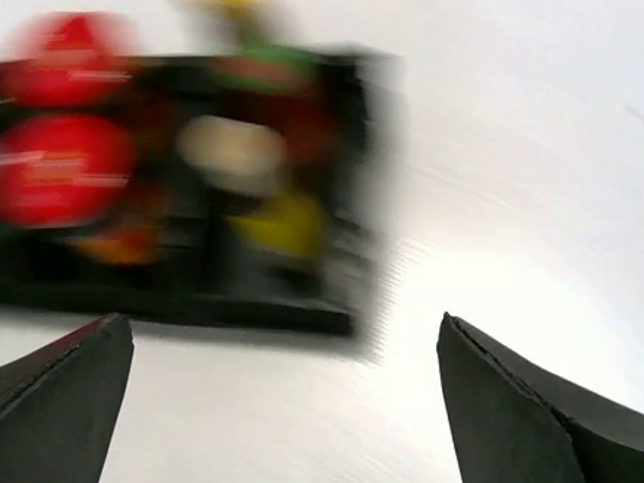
Need the camera-distance difference: the point at column 368, row 281 minus the point at column 97, row 117.
around 7.0 cm
Find the real distance, not the image one, between the point at column 368, row 281 and the point at column 637, row 186.
around 19.3 cm
Report the depth value at the point at column 637, row 186.
around 39.2 cm
